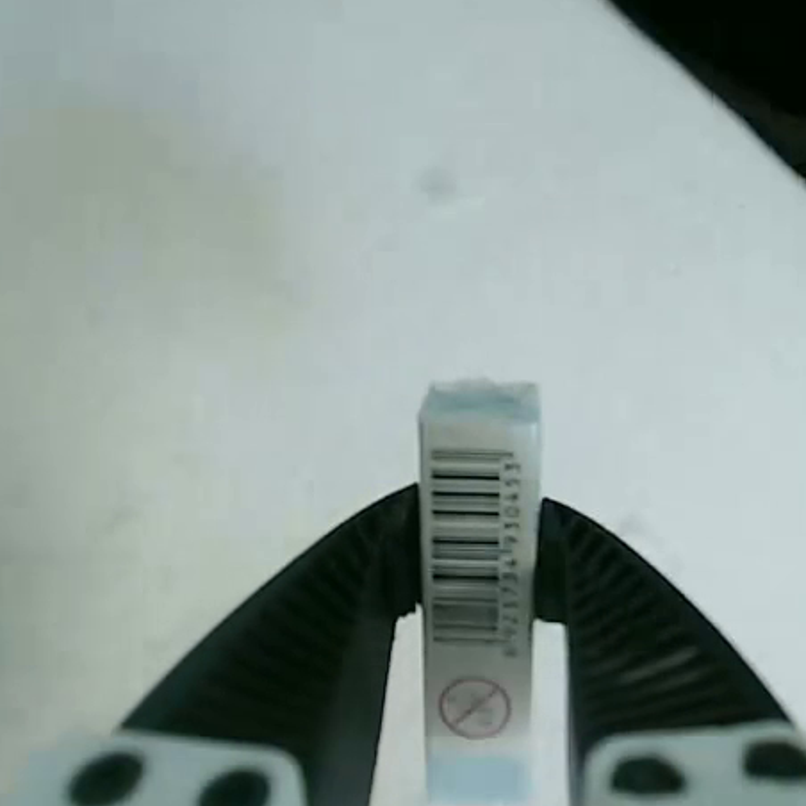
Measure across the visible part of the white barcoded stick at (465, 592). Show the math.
Actual size ≈ 1.7 cm
Edge pixels: (423, 592), (534, 592)
Size in the image = 534 - 423 = 111 px
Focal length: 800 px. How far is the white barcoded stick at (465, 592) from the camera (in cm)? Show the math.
Depth = focal length × actual size / size in the image = 800 × 1.7 / 111 = 12.3 cm
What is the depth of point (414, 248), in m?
0.277
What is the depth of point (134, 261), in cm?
25.0
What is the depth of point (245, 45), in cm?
26.9
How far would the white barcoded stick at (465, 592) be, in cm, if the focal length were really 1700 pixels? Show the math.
Depth = focal length × actual size / size in the image = 1700 × 1.7 / 111 = 26.0 cm
